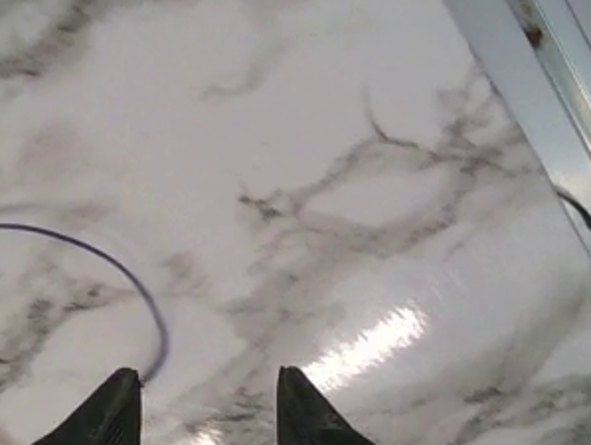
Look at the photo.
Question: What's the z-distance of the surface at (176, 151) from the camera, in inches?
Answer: 10.9 in

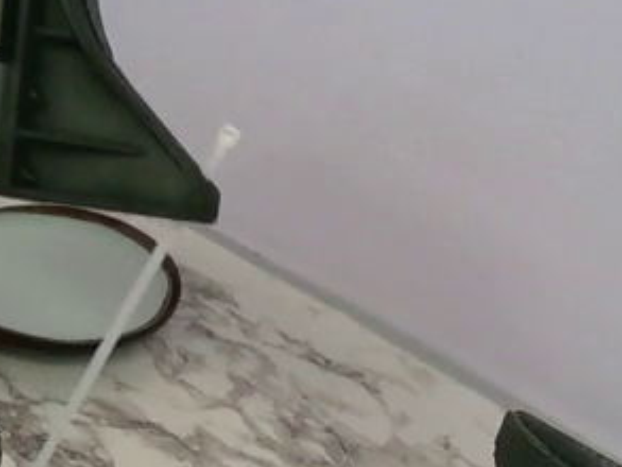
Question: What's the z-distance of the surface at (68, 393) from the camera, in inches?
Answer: 22.5 in

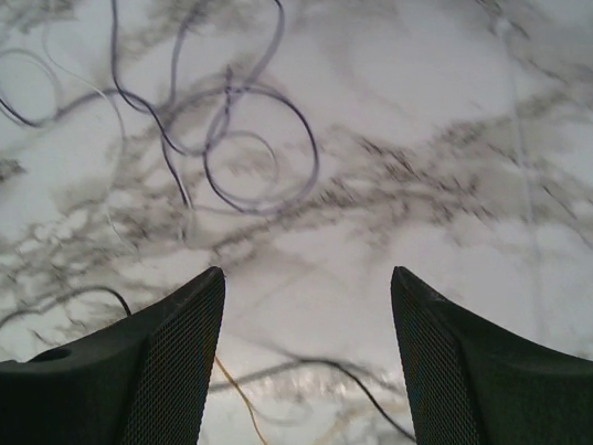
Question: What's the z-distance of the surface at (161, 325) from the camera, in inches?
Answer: 3.7 in

